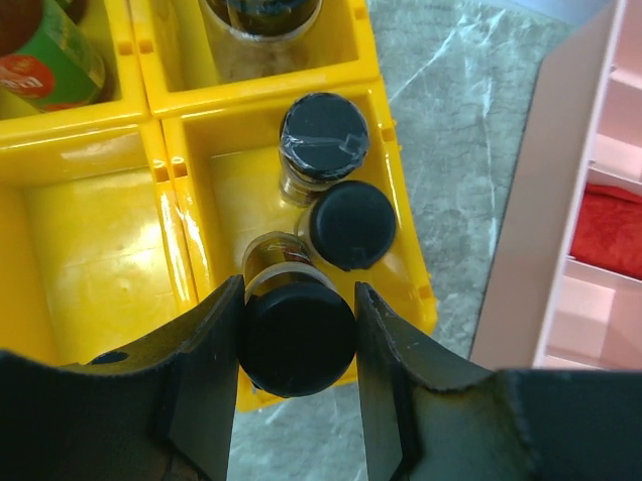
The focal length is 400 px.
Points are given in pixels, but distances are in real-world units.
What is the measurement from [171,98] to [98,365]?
160 mm

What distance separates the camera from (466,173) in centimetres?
30.3

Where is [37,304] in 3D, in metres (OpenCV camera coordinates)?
(-0.179, 0.040, 0.247)

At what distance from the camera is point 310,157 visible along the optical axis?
17.7cm

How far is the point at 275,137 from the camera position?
0.860 feet

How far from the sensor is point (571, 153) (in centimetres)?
23.5

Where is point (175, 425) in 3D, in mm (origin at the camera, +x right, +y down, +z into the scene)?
(-28, 35, 75)

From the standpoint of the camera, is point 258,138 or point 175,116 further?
point 258,138

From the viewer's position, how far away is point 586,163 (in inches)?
8.78

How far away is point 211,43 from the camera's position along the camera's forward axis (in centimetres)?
22.6

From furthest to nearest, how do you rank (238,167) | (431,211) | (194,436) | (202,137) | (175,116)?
(431,211), (238,167), (202,137), (175,116), (194,436)

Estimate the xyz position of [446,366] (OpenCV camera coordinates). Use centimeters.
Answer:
(2.3, 2.3, 7.2)

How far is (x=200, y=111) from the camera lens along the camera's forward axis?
0.654 ft

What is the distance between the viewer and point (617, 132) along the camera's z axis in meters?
0.30

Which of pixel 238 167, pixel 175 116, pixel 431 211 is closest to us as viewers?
pixel 175 116

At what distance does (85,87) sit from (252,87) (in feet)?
0.36

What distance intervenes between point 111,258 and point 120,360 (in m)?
0.22

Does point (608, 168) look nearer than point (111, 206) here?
No

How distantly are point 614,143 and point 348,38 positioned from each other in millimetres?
245

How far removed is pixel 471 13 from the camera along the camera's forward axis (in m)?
0.31

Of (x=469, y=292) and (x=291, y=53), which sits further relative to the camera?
(x=469, y=292)

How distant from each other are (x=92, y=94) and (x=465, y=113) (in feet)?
0.85

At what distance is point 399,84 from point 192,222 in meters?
0.19
